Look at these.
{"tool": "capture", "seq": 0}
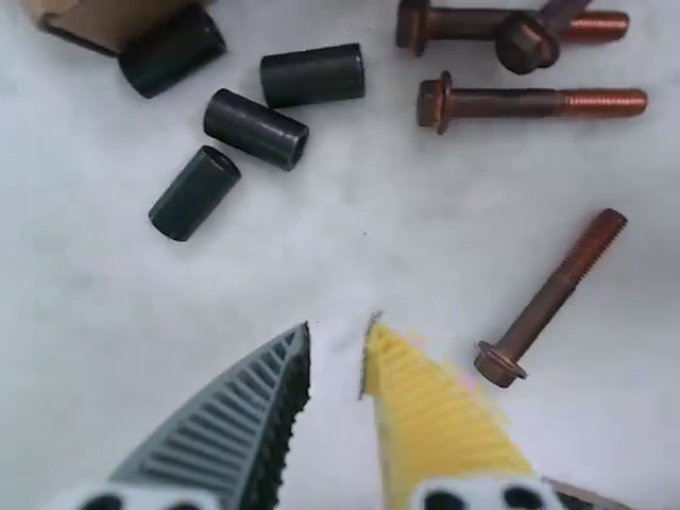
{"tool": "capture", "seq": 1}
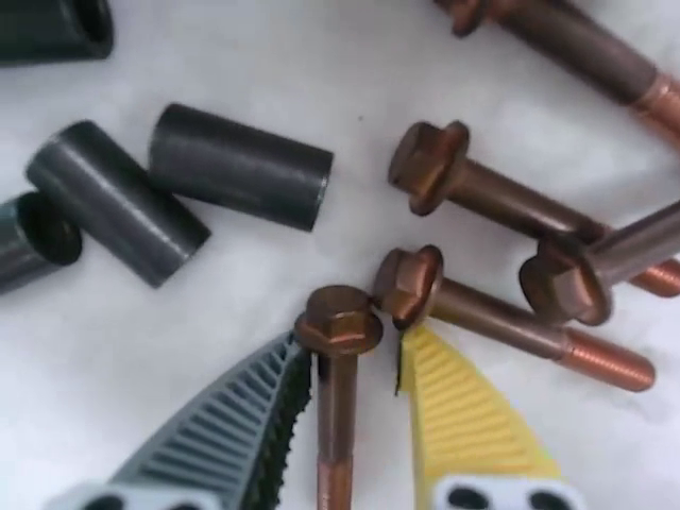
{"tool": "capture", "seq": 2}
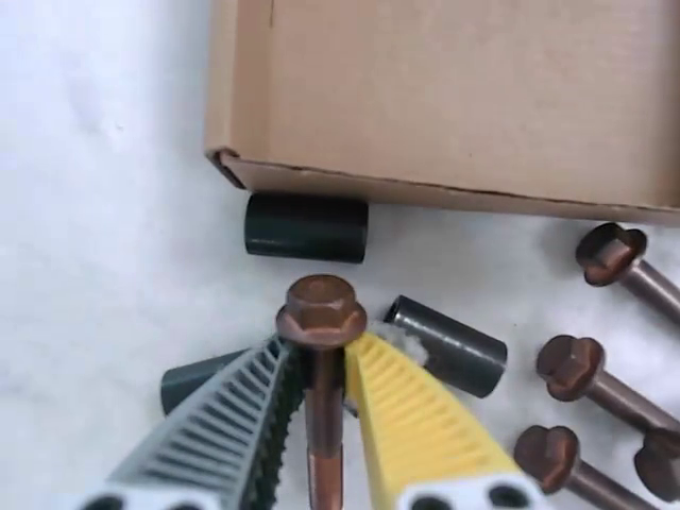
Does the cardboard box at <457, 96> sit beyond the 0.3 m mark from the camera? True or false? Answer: False.
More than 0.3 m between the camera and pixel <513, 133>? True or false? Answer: False.
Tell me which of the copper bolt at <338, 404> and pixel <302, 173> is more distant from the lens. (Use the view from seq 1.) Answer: copper bolt at <338, 404>
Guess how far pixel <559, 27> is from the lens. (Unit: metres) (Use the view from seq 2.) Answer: 0.156
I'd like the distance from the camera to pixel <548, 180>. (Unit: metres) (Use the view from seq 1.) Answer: 0.108
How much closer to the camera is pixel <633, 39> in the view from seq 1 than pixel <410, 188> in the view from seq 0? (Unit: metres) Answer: 0.079
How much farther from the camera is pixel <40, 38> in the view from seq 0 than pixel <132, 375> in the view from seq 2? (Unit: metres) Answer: 0.039
